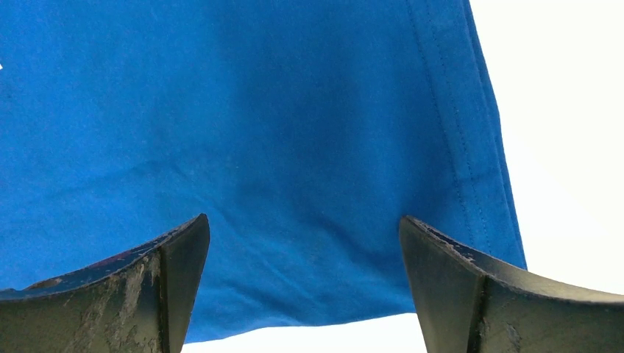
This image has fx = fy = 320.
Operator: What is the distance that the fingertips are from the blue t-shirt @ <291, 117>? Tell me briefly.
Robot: Roughly 4.9 centimeters.
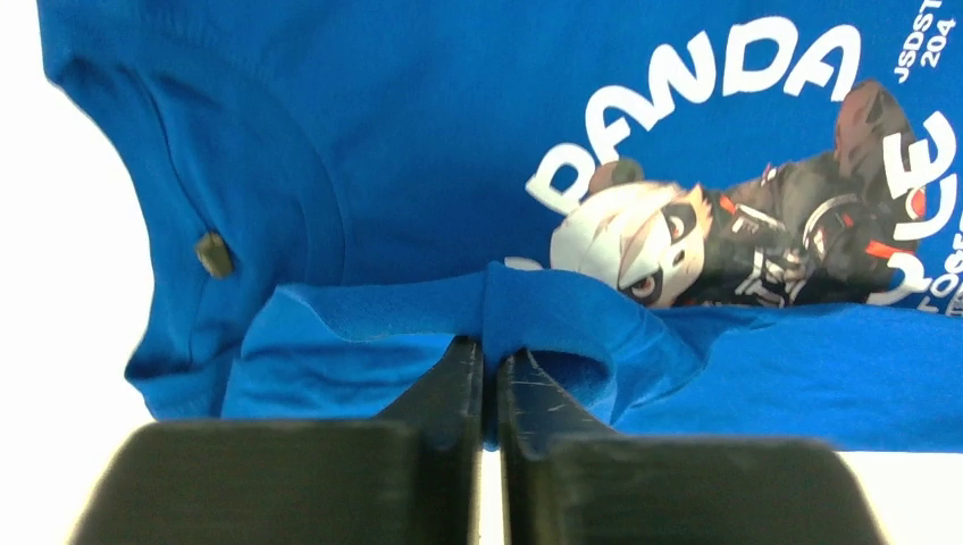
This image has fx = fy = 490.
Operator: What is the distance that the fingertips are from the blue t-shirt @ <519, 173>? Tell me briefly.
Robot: Roughly 8.9 centimeters.
